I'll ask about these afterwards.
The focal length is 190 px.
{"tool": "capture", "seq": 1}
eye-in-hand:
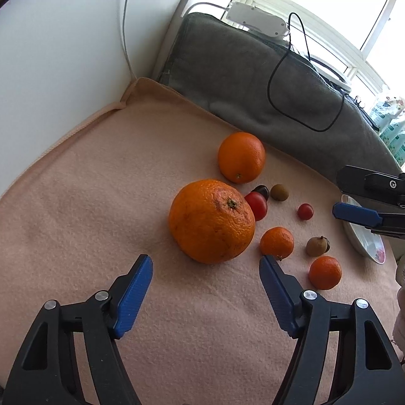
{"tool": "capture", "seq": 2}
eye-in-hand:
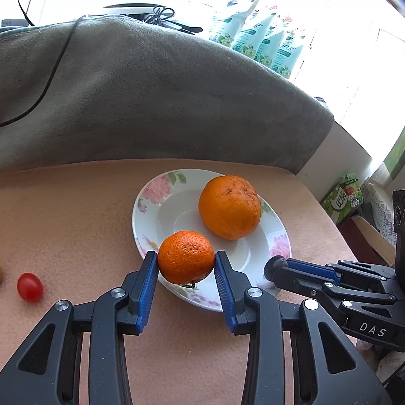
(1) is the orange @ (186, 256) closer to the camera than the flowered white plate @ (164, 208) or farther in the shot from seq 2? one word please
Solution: Closer.
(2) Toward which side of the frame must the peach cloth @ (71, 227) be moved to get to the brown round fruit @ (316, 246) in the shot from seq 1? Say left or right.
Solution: Right.
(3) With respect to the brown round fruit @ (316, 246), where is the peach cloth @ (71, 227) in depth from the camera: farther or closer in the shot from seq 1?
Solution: Closer.
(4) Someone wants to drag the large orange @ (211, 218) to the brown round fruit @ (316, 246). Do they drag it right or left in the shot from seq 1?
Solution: Right.
